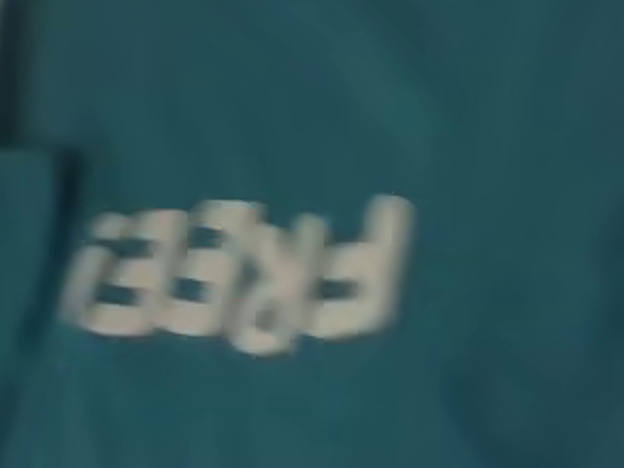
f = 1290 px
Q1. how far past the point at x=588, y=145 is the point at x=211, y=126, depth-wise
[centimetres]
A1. 13.9 centimetres

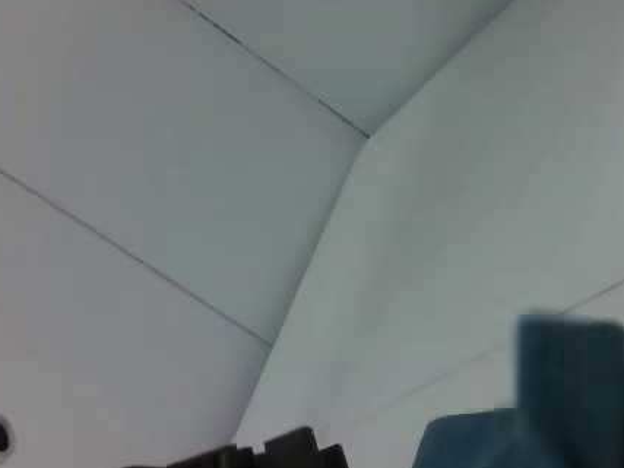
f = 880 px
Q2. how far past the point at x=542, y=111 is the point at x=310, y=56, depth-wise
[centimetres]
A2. 45.9 centimetres

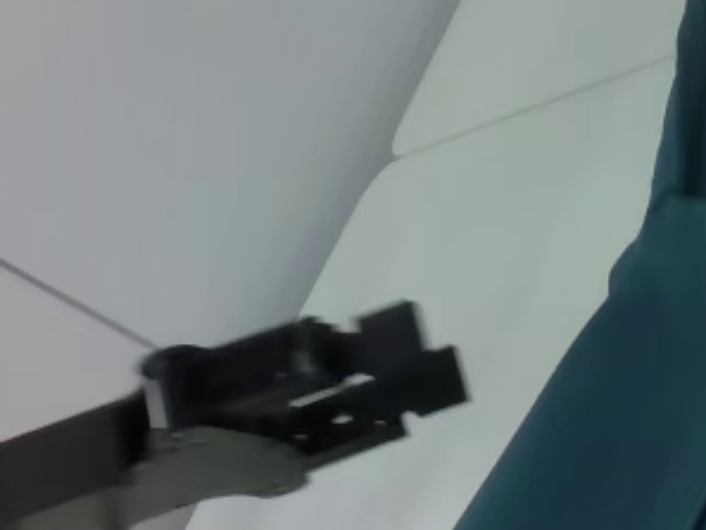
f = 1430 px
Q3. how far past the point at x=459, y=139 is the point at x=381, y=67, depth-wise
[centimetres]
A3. 14.4 centimetres

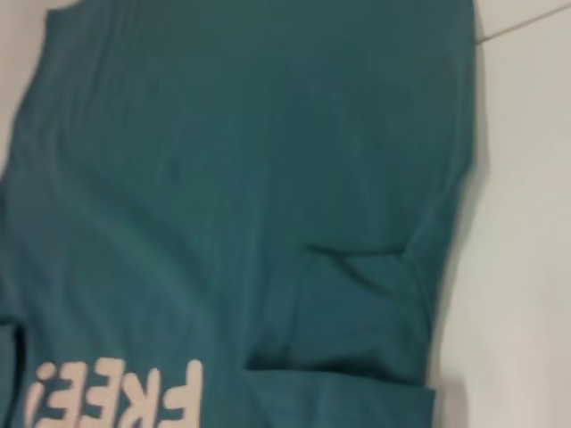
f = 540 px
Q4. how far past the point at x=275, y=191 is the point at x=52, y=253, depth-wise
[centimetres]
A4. 12.2 centimetres

